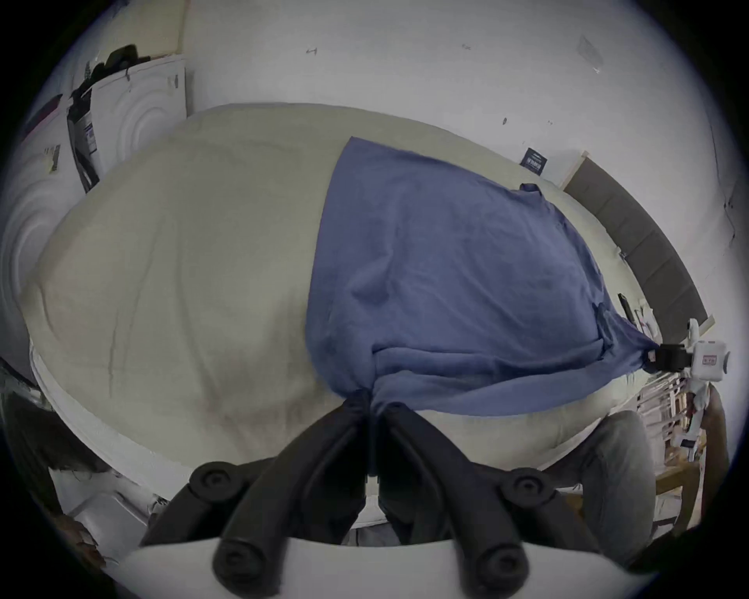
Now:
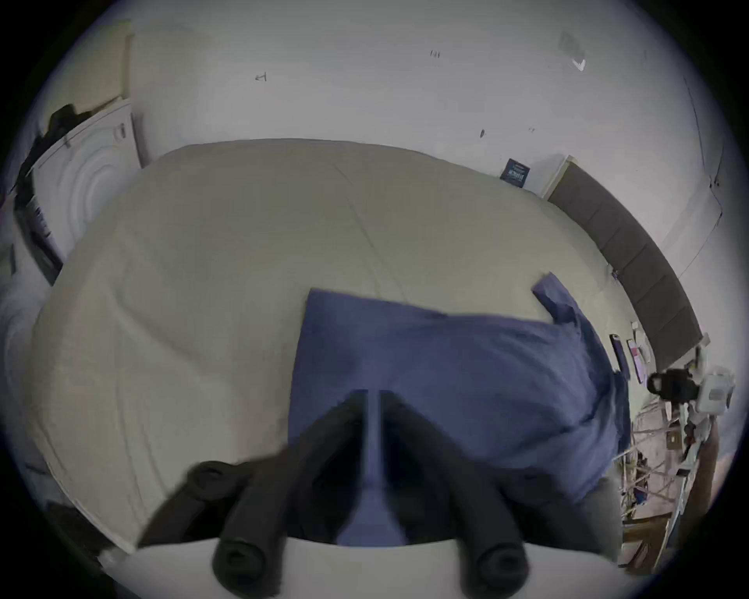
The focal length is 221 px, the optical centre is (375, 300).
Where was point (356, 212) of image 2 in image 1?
[397, 146]
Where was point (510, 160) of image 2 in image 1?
[529, 150]
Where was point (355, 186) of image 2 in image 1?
[395, 135]
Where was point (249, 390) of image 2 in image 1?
[312, 208]
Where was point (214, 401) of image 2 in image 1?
[276, 212]
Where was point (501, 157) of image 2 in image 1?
[521, 146]
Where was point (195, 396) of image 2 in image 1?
[257, 210]
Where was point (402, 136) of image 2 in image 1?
[432, 116]
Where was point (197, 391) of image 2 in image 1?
[260, 208]
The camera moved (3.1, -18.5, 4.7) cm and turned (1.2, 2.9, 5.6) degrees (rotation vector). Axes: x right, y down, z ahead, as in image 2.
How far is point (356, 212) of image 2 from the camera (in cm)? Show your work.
Same point in image 1: (397, 146)
Lens distortion: too large to triangulate
Depth ≈ 39.3 cm
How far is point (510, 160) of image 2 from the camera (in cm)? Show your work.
Same point in image 1: (529, 150)
Lens distortion: too large to triangulate
Depth ≈ 88.8 cm
